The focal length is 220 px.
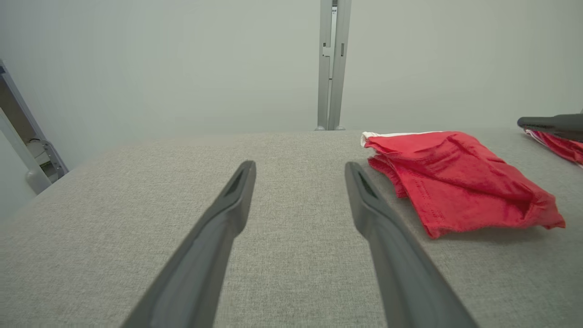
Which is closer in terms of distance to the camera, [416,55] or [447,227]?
[447,227]

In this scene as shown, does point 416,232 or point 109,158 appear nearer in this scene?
point 416,232

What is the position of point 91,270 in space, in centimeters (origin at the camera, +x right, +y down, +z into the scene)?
(-19.3, 11.0, 20.4)

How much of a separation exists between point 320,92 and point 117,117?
0.700 meters

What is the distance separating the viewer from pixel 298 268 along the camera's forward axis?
0.200 m

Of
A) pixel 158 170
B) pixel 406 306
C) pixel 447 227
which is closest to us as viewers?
pixel 406 306

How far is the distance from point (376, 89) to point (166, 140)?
2.033ft

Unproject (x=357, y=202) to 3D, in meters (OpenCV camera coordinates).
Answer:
(0.026, 0.018, 0.087)

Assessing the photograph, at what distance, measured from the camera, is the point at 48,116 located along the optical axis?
739mm

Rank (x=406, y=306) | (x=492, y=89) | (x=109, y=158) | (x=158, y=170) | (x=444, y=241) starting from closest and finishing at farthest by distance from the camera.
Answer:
(x=406, y=306)
(x=444, y=241)
(x=158, y=170)
(x=109, y=158)
(x=492, y=89)

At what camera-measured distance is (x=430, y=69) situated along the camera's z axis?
68.3cm

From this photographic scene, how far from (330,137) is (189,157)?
0.824ft

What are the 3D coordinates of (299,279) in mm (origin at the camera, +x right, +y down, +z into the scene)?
(7, 108, 192)

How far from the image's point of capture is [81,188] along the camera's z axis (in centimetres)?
31.9

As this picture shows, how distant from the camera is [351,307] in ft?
0.568

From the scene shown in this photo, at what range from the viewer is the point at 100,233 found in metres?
0.241

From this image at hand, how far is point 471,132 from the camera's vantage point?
0.429 m

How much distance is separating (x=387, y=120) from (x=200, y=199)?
27.27 inches

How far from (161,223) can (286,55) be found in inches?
22.65

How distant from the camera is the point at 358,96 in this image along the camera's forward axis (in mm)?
727

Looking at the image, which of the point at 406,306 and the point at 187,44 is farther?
the point at 187,44

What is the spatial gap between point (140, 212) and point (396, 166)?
12.04 inches

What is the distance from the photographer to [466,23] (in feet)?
2.013
